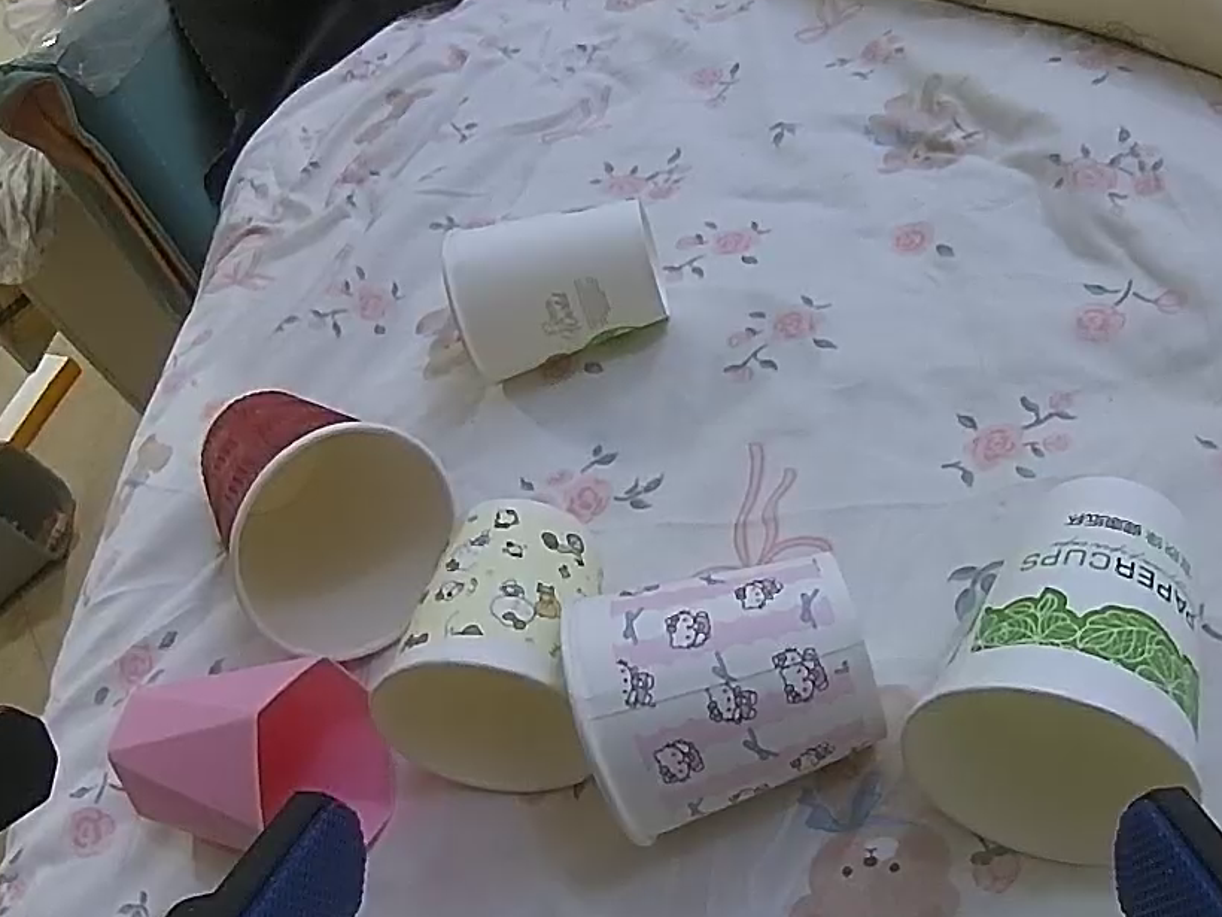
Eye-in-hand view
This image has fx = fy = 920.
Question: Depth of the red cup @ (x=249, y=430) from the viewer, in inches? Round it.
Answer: 13 in

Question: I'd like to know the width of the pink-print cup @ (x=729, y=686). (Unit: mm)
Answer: 71 mm

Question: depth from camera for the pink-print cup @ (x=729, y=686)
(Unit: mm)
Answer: 215 mm

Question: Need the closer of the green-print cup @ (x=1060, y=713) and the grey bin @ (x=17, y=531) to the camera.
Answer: the green-print cup

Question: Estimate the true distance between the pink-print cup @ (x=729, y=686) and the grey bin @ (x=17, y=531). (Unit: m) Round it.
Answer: 1.52 m

